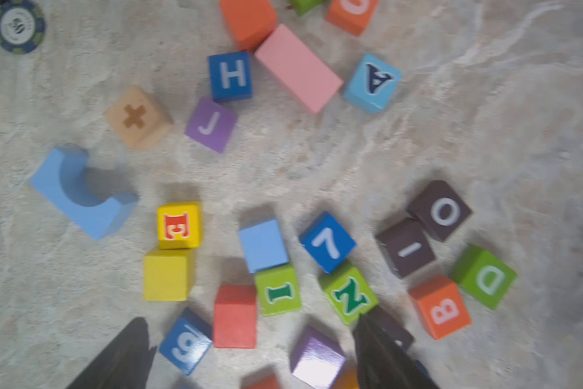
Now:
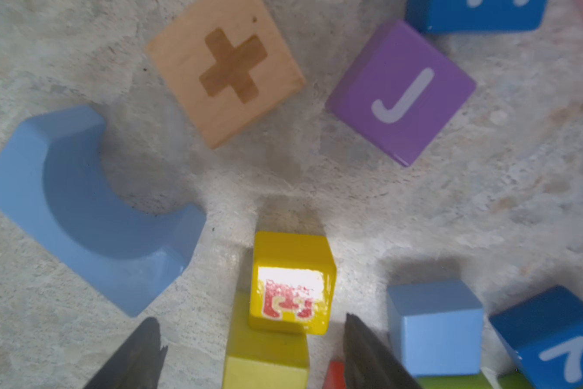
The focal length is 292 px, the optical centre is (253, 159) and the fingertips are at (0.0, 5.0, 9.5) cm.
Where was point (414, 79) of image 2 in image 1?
[212, 116]
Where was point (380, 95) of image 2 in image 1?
[201, 123]
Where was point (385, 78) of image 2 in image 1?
[201, 117]
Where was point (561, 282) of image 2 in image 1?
[325, 209]
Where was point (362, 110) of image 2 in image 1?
[195, 131]
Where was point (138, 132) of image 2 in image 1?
[104, 159]
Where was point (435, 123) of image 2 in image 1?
[226, 132]
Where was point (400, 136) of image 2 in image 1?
[213, 139]
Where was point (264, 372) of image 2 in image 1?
[163, 261]
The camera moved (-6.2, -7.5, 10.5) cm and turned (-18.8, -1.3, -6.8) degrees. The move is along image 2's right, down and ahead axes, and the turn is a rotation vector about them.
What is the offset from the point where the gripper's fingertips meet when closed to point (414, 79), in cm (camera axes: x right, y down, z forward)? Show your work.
In image 1: (212, 116)
Lens distortion: small
With the camera's turn undone = (212, 116) rotated by (18.8, 1.3, 6.8) degrees = (227, 5)
Disparity in x = 227 - 414 = -187 px
Pixels from centre = 227 - 253 = -26 px
Depth = (focal length * move right - pixels from centre * move ahead) / disparity = (292 * (-6.2) - (-26) * 10.5) / (-187) = (-1810.4 - (-273)) / (-187) = -1537.4 / (-187) = 8.2 cm
Right of the camera: about 4.6 cm
Down from the camera: about -2.1 cm
From the fingertips = (right, down, depth) - fingertips = (4.6, -2.1, 8.2) - (0.0, 5.0, 9.5) = (4.6, -7.1, -1.3) cm
Would closing now pinch that exact spot? no
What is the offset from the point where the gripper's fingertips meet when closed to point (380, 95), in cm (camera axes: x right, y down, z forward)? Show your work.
In image 1: (201, 123)
Lens distortion: small
With the camera's turn undone = (201, 123) rotated by (18.8, 1.3, 6.8) degrees = (214, 12)
Disparity in x = 214 - 380 = -166 px
Pixels from centre = 214 - 253 = -39 px
Depth = (focal length * move right - pixels from centre * move ahead) / disparity = (292 * (-6.2) - (-39) * 10.5) / (-166) = (-1810.4 - (-409.5)) / (-166) = -1400.9 / (-166) = 8.4 cm
Right of the camera = (x - centre x) * depth / focal length = (380 - 253) * 8.4 / 292 = 3.7 cm
Down from the camera = (y - centre y) * depth / focal length = (95 - 159) * 8.4 / 292 = -1.8 cm
From the fingertips = (right, down, depth) - fingertips = (3.7, -1.8, 8.4) - (0.0, 5.0, 9.5) = (3.7, -6.8, -1.1) cm
Would closing now pinch that exact spot? no
